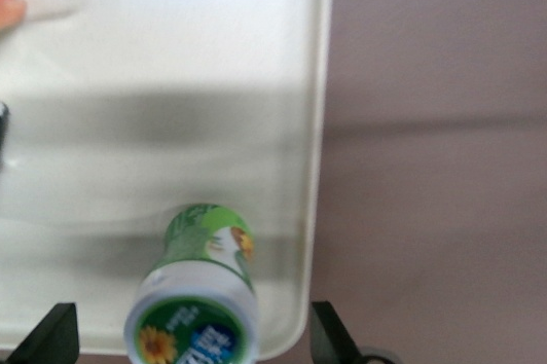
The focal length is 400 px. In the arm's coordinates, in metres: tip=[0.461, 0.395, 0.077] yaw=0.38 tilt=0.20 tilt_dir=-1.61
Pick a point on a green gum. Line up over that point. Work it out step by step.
Green gum: at (197, 308)
Spot straight below the gripper: (197, 306)
Error right in the picture ≈ 0.001 m
Error up in the picture ≈ 0.002 m
Picture right, in the arm's axes = (cos(yaw), sin(yaw)) = (cos(0.38), sin(0.38)) = (0.929, 0.371)
Picture up, in the arm's axes = (-sin(yaw), cos(yaw)) = (-0.371, 0.929)
Move = error right · picture right + error up · picture up = 0.001 · (0.929, 0.371) + 0.002 · (-0.371, 0.929) = (0.000, 0.002) m
New position = tip + move = (0.461, 0.395) + (0.000, 0.002) = (0.461, 0.397) m
Length of the move = √(0.000² + 0.002²) = 0.002 m
Lined up before the move (within 0.02 m)? 0.002 < 0.02, so yes
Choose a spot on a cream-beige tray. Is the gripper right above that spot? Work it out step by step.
Cream-beige tray: at (197, 77)
Spot straight below the gripper: (197, 306)
Error right in the picture ≈ -0.009 m
Error up in the picture ≈ 0.080 m
Picture right, in the arm's axes = (cos(yaw), sin(yaw)) = (cos(0.38), sin(0.38)) = (0.929, 0.371)
Picture up, in the arm's axes = (-sin(yaw), cos(yaw)) = (-0.371, 0.929)
Move = error right · picture right + error up · picture up = -0.009 · (0.929, 0.371) + 0.080 · (-0.371, 0.929) = (-0.038, 0.071) m
New position = tip + move = (0.461, 0.395) + (-0.038, 0.071) = (0.423, 0.466) m
Length of the move = √((-0.038)² + 0.071²) = 0.081 m
Lined up (within 0.02 m)? 0.081 ≥ 0.02, so no
